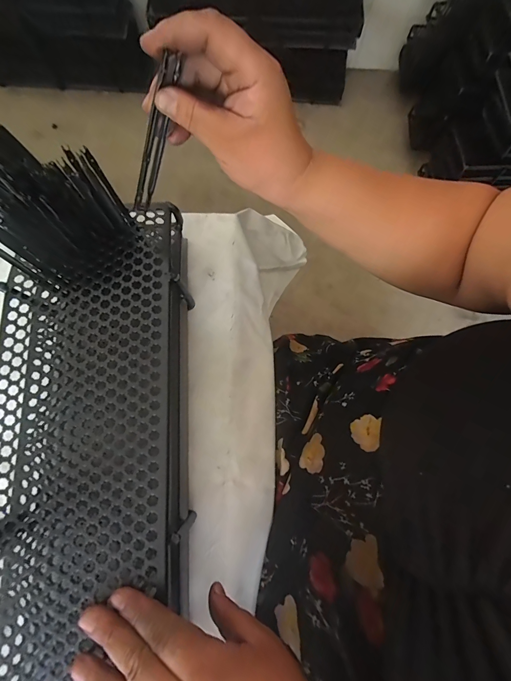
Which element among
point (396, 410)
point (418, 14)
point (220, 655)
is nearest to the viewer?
point (220, 655)

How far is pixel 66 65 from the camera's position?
1.005 metres

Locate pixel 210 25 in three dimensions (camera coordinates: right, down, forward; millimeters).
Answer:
(-27, -184, 189)

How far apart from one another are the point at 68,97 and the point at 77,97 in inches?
1.25

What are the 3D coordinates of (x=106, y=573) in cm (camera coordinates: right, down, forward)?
(-10.9, 16.9, 23.5)

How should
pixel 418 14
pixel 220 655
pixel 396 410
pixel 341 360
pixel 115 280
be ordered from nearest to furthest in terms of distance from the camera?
pixel 220 655, pixel 396 410, pixel 115 280, pixel 341 360, pixel 418 14

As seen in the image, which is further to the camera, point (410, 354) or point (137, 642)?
point (410, 354)

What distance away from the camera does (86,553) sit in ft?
0.780

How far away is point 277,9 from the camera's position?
0.840 m

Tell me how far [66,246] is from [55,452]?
0.183 meters

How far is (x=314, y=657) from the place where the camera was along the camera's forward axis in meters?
0.263

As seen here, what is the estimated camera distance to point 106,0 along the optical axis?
0.866 metres

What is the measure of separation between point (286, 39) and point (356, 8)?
0.615ft

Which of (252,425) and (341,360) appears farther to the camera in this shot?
(341,360)

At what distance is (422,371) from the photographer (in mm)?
258

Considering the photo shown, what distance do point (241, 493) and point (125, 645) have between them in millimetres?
139

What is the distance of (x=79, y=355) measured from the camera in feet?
0.895

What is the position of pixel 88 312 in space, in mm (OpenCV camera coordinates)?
(-146, -24, 282)

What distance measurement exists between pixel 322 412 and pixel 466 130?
84.6 centimetres

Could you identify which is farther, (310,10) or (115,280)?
(310,10)

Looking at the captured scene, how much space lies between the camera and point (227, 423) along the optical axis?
1.105ft

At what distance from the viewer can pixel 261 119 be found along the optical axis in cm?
21.9

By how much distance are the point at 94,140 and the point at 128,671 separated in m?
1.201
